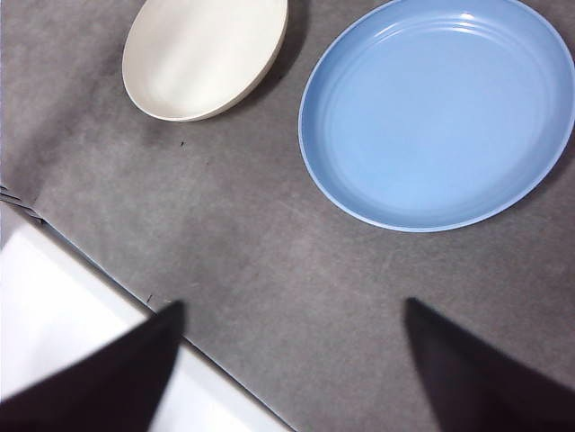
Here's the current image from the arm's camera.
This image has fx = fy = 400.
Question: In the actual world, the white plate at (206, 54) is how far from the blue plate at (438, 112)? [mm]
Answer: 251 mm

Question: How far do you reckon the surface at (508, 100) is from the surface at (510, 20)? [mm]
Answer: They're about 70 mm apart.

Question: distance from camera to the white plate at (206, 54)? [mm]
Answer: 432 mm.

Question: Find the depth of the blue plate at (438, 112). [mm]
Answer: The depth is 326 mm.

